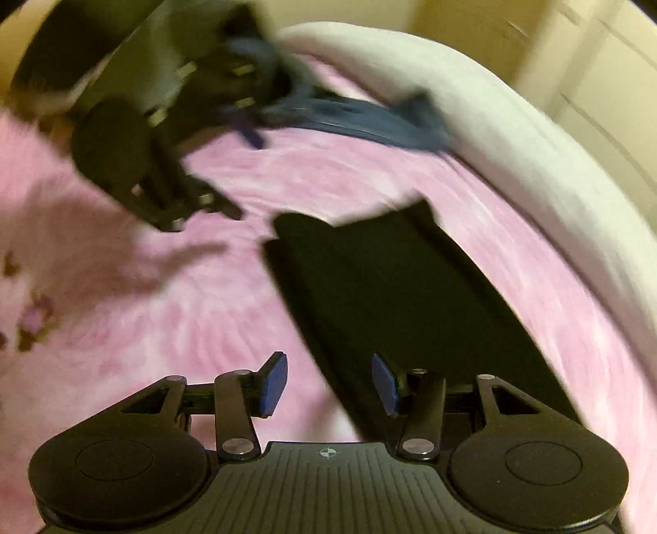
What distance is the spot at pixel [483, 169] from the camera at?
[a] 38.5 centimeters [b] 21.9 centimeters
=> [a]
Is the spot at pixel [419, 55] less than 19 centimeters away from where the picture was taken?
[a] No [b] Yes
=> [a]
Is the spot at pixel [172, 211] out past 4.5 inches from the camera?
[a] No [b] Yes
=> [b]
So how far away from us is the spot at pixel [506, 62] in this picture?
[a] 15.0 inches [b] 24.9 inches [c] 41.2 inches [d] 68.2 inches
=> [c]
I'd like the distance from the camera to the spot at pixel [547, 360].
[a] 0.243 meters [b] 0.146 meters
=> [a]
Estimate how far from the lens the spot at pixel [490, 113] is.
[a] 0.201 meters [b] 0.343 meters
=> [b]
